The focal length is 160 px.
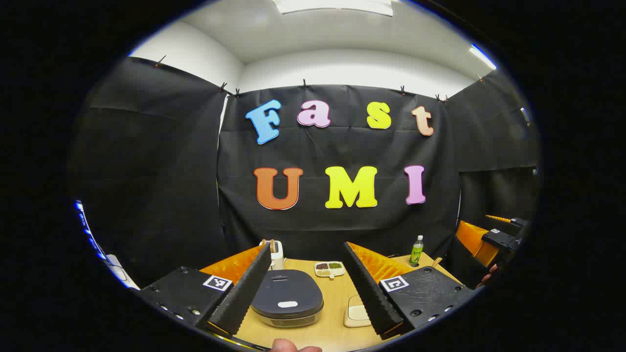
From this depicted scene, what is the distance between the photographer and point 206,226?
2.541ft

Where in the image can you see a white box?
(357, 312)

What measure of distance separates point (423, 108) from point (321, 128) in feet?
2.656

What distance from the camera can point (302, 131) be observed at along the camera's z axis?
3.119 ft

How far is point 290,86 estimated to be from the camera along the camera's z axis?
0.968 m

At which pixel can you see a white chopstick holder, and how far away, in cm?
(277, 253), 62.2 cm

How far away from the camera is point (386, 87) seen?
3.045 ft

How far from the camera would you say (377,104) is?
0.915 m

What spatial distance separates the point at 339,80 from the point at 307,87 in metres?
0.278

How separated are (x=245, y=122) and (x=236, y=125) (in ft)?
0.230

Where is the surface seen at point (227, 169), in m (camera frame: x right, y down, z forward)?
(-0.561, -0.071, 0.936)

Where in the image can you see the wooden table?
(337, 288)

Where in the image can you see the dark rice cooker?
[287, 297]

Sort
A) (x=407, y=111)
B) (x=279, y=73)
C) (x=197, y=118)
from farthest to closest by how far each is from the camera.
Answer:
(x=279, y=73) > (x=407, y=111) > (x=197, y=118)

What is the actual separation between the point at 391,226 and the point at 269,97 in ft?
4.288

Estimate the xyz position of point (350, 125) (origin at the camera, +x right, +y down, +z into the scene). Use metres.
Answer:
(0.251, -0.393, 0.937)

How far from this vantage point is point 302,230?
2.960ft

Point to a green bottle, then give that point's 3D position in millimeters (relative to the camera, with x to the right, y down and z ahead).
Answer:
(416, 250), at (524, 403, 569)

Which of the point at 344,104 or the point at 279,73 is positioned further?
the point at 279,73

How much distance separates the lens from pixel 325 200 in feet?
3.015

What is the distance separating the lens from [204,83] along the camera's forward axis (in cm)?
69.8
